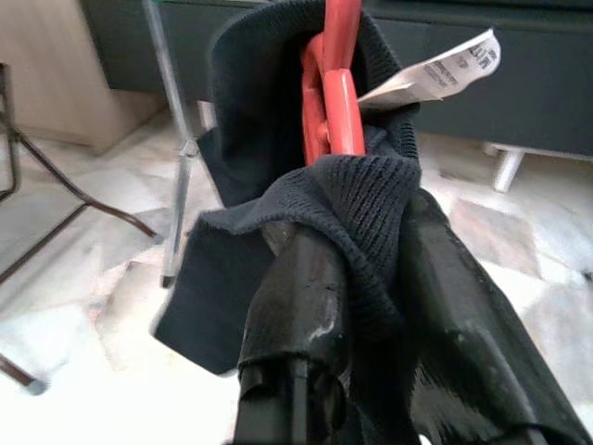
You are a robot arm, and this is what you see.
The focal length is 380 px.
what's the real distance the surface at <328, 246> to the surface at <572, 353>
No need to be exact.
The distance is about 104cm.
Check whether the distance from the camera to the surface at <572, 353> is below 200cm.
yes
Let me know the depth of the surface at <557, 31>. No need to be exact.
88cm or so.
